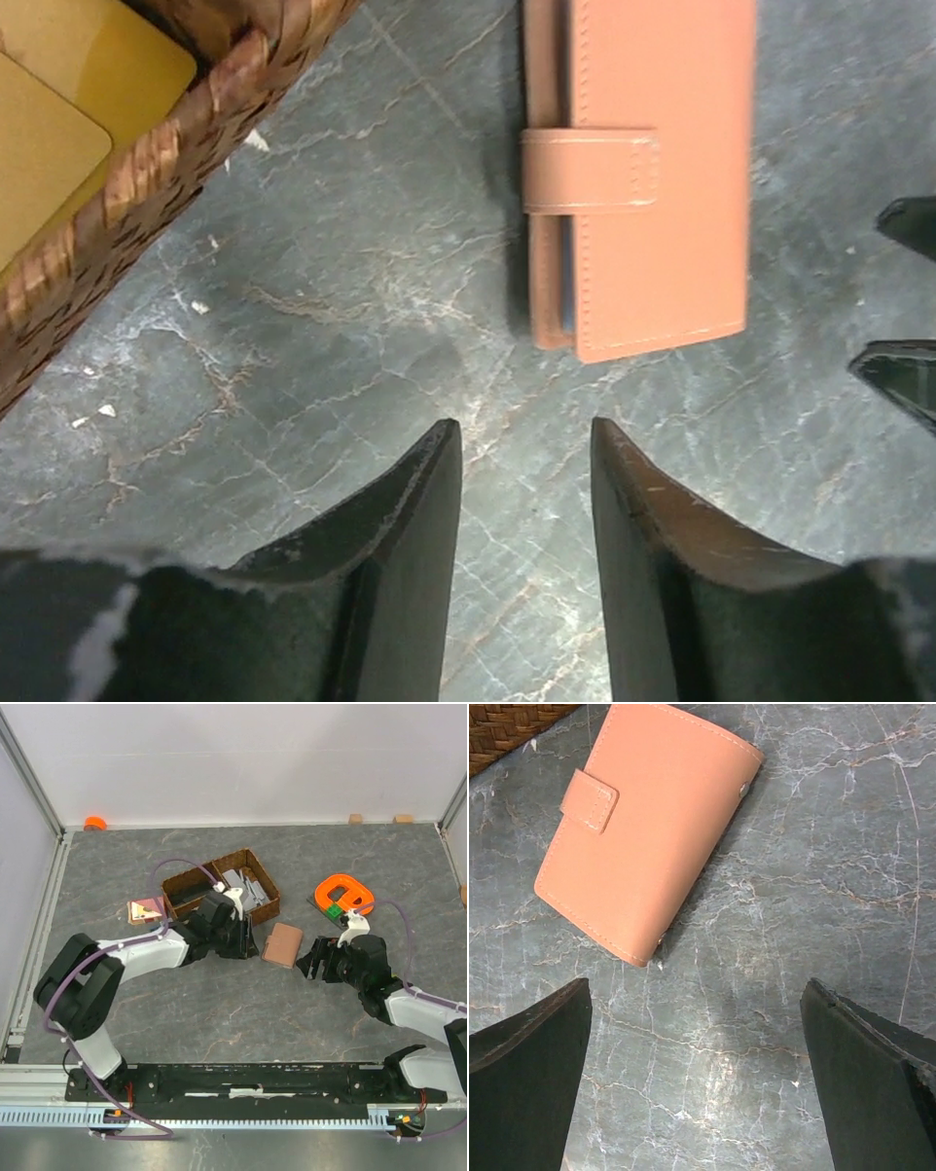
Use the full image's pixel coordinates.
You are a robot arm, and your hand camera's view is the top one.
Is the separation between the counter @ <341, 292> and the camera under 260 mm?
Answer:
Yep
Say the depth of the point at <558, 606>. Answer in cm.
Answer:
21.7 cm
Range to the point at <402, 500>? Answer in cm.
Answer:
9.6 cm
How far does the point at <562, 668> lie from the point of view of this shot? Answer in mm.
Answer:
222 mm
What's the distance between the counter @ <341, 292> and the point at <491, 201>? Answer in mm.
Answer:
50 mm
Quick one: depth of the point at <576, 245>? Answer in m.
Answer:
0.166 m
